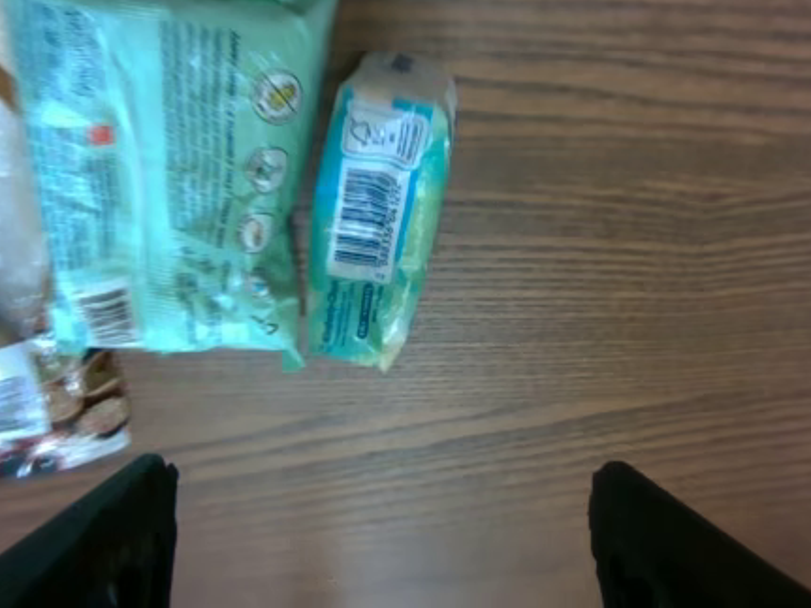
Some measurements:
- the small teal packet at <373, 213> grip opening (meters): 0.03
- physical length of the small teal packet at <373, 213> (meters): 0.08
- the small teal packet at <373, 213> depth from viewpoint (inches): 6
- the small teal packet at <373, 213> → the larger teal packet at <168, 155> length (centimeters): 6
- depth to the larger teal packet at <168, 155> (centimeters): 15
